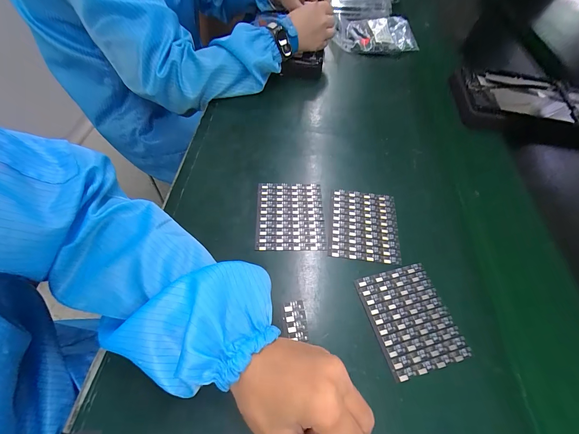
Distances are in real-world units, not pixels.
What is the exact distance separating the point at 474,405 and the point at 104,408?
12.64 inches

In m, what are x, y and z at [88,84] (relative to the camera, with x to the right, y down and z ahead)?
(-0.420, -0.276, 0.564)

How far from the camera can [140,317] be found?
211 millimetres

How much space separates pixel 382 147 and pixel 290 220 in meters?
0.203

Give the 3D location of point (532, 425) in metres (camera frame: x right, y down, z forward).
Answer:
(0.214, 0.183, 0.239)

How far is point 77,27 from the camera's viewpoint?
0.472m

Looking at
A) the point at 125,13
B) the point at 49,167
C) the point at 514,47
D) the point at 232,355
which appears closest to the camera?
the point at 232,355

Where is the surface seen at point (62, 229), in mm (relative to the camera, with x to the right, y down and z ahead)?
(-174, 10, 207)

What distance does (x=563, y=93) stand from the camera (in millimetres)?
514

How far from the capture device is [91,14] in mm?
372

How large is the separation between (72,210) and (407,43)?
0.687m

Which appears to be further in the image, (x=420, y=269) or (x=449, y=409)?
(x=420, y=269)

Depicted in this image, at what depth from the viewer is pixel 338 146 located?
0.431 m

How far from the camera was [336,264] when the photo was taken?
0.308 m

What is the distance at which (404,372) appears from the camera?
0.823 ft

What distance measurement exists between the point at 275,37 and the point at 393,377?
1.831 feet

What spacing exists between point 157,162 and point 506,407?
2.441ft

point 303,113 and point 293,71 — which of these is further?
point 293,71

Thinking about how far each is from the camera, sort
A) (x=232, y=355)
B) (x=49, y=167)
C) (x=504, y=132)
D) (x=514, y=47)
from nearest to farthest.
(x=232, y=355) → (x=49, y=167) → (x=504, y=132) → (x=514, y=47)

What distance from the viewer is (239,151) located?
407 mm

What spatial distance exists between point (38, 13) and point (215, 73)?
34.7cm

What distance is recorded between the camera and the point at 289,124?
448mm

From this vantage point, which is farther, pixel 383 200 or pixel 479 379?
pixel 383 200
